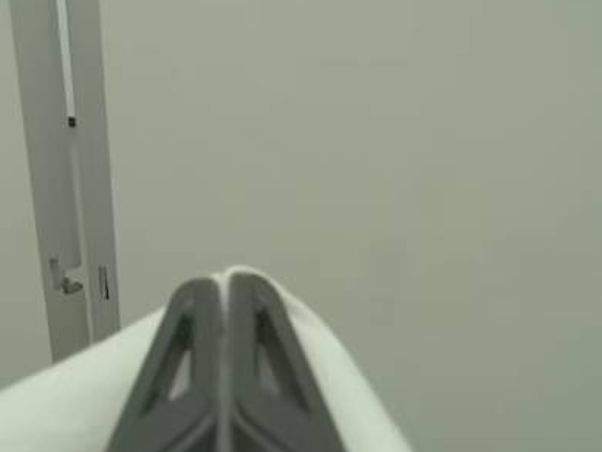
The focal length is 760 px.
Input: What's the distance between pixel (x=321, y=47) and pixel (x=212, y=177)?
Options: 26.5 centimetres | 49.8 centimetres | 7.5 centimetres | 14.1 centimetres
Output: 14.1 centimetres
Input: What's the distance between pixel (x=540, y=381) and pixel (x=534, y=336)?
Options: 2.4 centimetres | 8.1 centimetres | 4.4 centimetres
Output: 4.4 centimetres
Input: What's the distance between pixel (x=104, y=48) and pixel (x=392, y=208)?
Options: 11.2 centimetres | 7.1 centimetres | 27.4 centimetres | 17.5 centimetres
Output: 27.4 centimetres
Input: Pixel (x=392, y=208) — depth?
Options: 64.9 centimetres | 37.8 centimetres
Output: 64.9 centimetres
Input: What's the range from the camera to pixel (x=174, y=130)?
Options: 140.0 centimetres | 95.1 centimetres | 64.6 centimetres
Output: 64.6 centimetres
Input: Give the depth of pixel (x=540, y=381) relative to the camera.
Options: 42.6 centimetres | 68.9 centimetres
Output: 68.9 centimetres
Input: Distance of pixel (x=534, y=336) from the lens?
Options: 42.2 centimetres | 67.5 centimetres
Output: 67.5 centimetres
